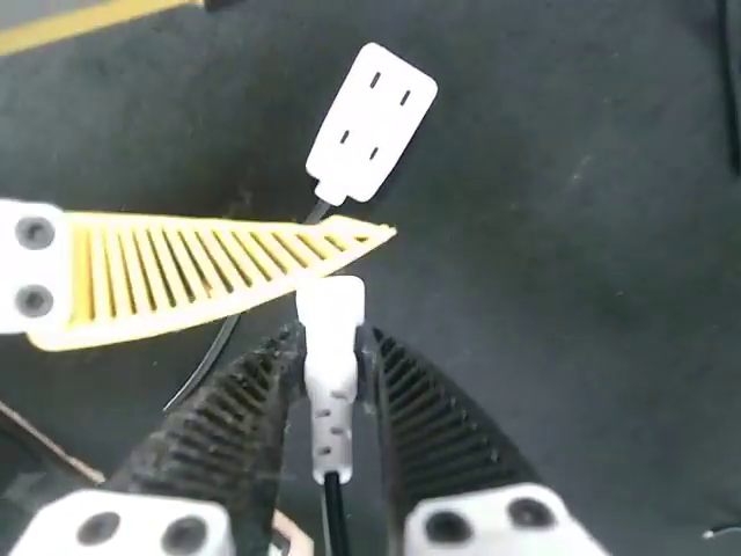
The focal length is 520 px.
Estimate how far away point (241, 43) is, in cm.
19.6
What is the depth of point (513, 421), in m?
0.26
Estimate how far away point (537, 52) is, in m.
0.20
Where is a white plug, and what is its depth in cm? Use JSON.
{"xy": [384, 99], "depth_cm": 20.0}
